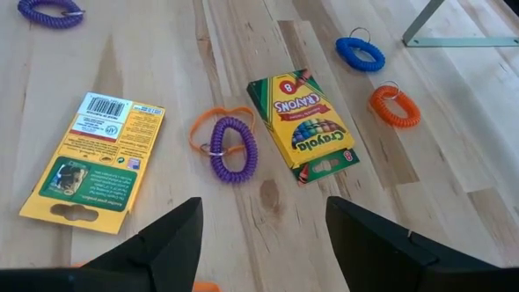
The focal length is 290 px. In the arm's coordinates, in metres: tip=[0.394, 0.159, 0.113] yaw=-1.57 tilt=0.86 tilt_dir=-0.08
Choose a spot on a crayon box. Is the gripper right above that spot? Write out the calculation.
Crayon box: at (312, 137)
Where the gripper would land: (242, 256)
Gap right in the image ~ 0.064 m
Gap up in the image ~ 0.107 m
Image right, in the arm's axes = (cos(yaw), sin(yaw)) = (cos(-1.57), sin(-1.57)) = (0.001, -1.000)
Image up, in the arm's axes = (-sin(yaw), cos(yaw)) = (1.000, 0.001)
Move = gap right * image right + gap up * image up = 0.064 * (0.001, -1.000) + 0.107 * (1.000, 0.001) = (0.107, -0.064) m
New position = tip + move = (0.394, 0.159) + (0.107, -0.064) = (0.501, 0.095) m
Distance to move = sqrt(0.107**2 + (-0.064)**2) = 0.125 m
Lined up (within 0.02 m)? 0.125 >= 0.02, so no
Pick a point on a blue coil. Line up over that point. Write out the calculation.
Blue coil: at (347, 44)
Where the gripper would land: (242, 256)
Gap right in the image ~ 0.125 m
Gap up in the image ~ 0.245 m
Image right, in the arm's axes = (cos(yaw), sin(yaw)) = (cos(-1.57), sin(-1.57)) = (0.001, -1.000)
Image up, in the arm's axes = (-sin(yaw), cos(yaw)) = (1.000, 0.001)
Move = gap right * image right + gap up * image up = 0.125 * (0.001, -1.000) + 0.245 * (1.000, 0.001) = (0.245, -0.125) m
New position = tip + move = (0.394, 0.159) + (0.245, -0.125) = (0.639, 0.034) m
Distance to move = sqrt(0.245**2 + (-0.125)**2) = 0.275 m
Already lined up (within 0.02 m)? 0.275 >= 0.02, so no
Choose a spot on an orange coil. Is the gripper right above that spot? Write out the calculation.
Orange coil: at (387, 91)
Where the gripper would land: (242, 256)
Gap right in the image ~ 0.160 m
Gap up in the image ~ 0.177 m
Image right, in the arm's axes = (cos(yaw), sin(yaw)) = (cos(-1.57), sin(-1.57)) = (0.001, -1.000)
Image up, in the arm's axes = (-sin(yaw), cos(yaw)) = (1.000, 0.001)
Move = gap right * image right + gap up * image up = 0.160 * (0.001, -1.000) + 0.177 * (1.000, 0.001) = (0.177, -0.160) m
New position = tip + move = (0.394, 0.159) + (0.177, -0.160) = (0.571, -0.001) m
Distance to move = sqrt(0.177**2 + (-0.160)**2) = 0.239 m
Lined up (within 0.02 m)? 0.239 >= 0.02, so no
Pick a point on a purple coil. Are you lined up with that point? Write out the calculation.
Purple coil: at (66, 22)
Where the gripper would land: (242, 256)
Gap right in the image ~ -0.185 m
Gap up in the image ~ 0.222 m
Image right, in the arm's axes = (cos(yaw), sin(yaw)) = (cos(-1.57), sin(-1.57)) = (0.001, -1.000)
Image up, in the arm's axes = (-sin(yaw), cos(yaw)) = (1.000, 0.001)
Move = gap right * image right + gap up * image up = -0.185 * (0.001, -1.000) + 0.222 * (1.000, 0.001) = (0.222, 0.185) m
New position = tip + move = (0.394, 0.159) + (0.222, 0.185) = (0.616, 0.344) m
Distance to move = sqrt(0.222**2 + 0.185**2) = 0.289 m
Lined up (within 0.02 m)? 0.289 >= 0.02, so no
